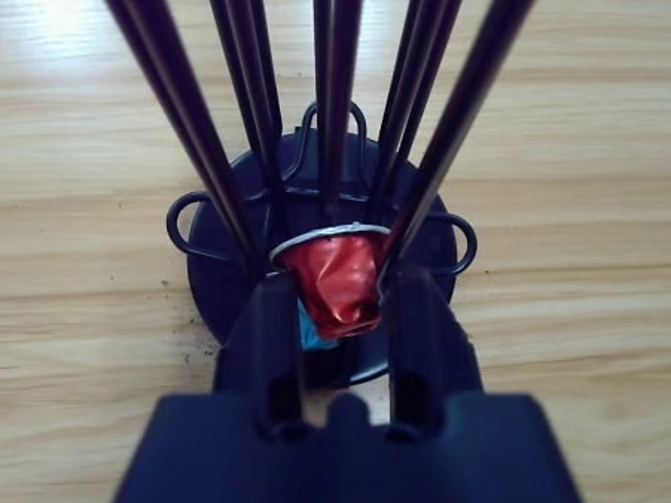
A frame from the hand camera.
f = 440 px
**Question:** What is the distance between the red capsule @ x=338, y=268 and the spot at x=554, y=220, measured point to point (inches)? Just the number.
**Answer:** 5.2

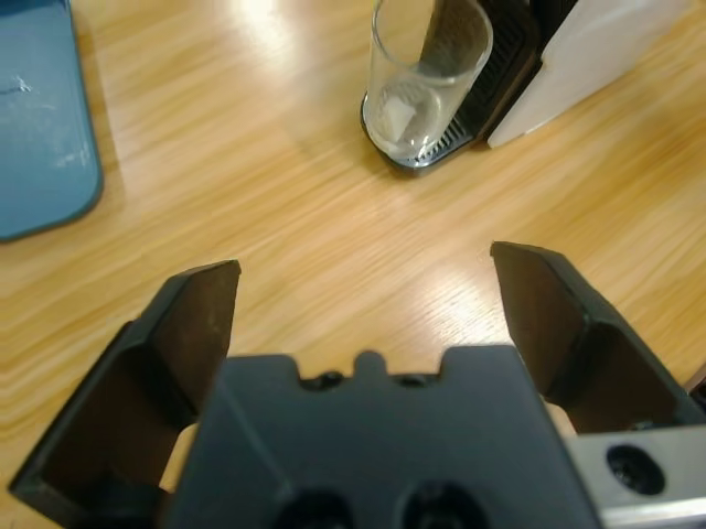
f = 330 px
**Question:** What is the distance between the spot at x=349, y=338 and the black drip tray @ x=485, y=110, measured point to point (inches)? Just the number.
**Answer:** 8.2

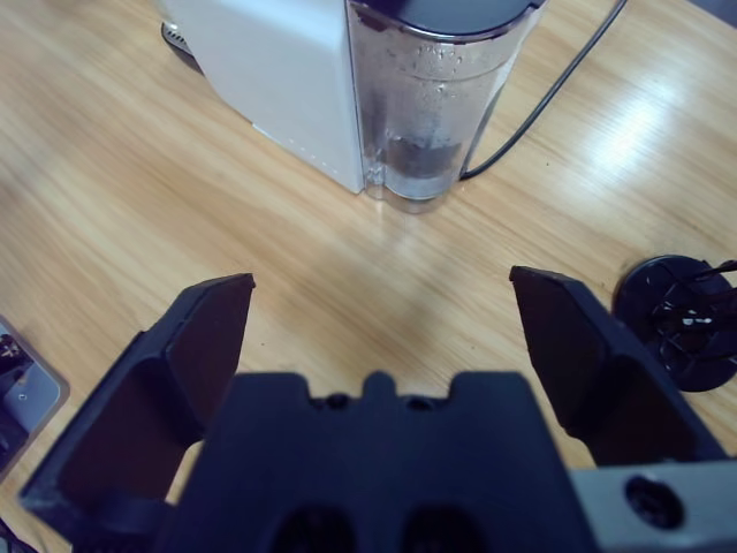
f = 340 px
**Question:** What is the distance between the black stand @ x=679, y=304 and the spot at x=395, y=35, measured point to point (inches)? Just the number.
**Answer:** 11.5

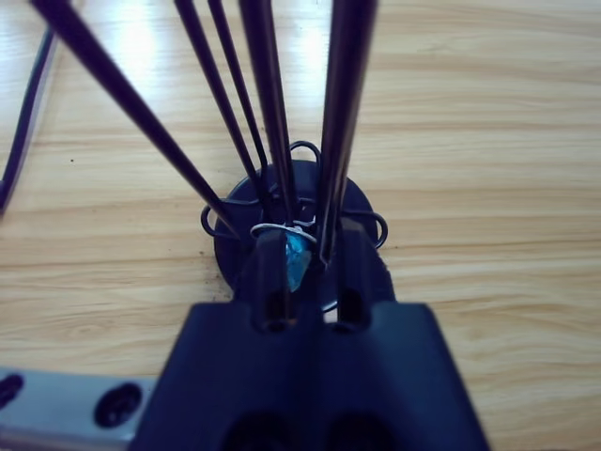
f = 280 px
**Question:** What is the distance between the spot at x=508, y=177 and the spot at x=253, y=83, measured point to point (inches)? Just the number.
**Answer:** 8.5

